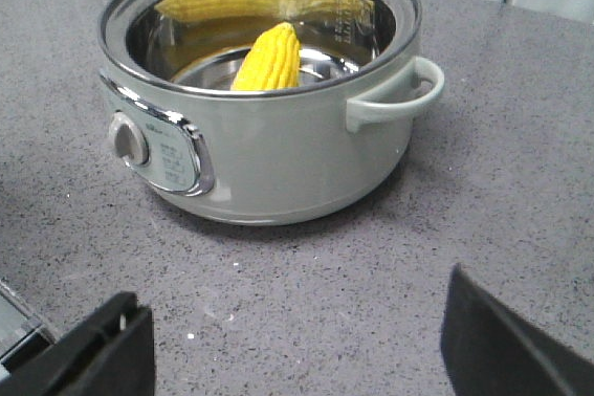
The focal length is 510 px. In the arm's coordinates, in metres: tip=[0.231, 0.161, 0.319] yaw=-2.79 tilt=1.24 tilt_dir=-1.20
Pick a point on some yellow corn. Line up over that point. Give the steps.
Yellow corn: pixel (267, 57)
Going straight down, the gripper lands: below the image
Offset right in the image: about -0.023 m
Offset up in the image: about 0.321 m
Image right, in the arm's axes = (cos(yaw), sin(yaw)) = (cos(-2.79), sin(-2.79)) = (-0.939, -0.344)
Image up, in the arm's axes = (-sin(yaw), cos(yaw)) = (0.344, -0.939)
Move = offset right * image right + offset up * image up = -0.023 * (-0.939, -0.344) + 0.321 * (0.344, -0.939) = (0.132, -0.294) m
Target = tip + move = (0.231, 0.161) + (0.132, -0.294) = (0.363, -0.133) m
Length of the move = sqrt(0.132^2 + (-0.294)^2) = 0.322 m
Already lined up (within 0.02 m)? 0.322 >= 0.02, so no
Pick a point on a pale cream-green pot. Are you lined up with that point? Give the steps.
Pale cream-green pot: pixel (267, 153)
Going straight down, the gripper lands: below the image
Offset right in the image: about -0.021 m
Offset up in the image: about 0.198 m
Image right, in the arm's axes = (cos(yaw), sin(yaw)) = (cos(-2.79), sin(-2.79)) = (-0.939, -0.344)
Image up, in the arm's axes = (-sin(yaw), cos(yaw)) = (0.344, -0.939)
Move = offset right * image right + offset up * image up = -0.021 * (-0.939, -0.344) + 0.198 * (0.344, -0.939) = (0.088, -0.179) m
Target = tip + move = (0.231, 0.161) + (0.088, -0.179) = (0.319, -0.018) m
Length of the move = sqrt(0.088^2 + (-0.179)^2) = 0.199 m
Lined up (within 0.02 m)? 0.199 >= 0.02, so no
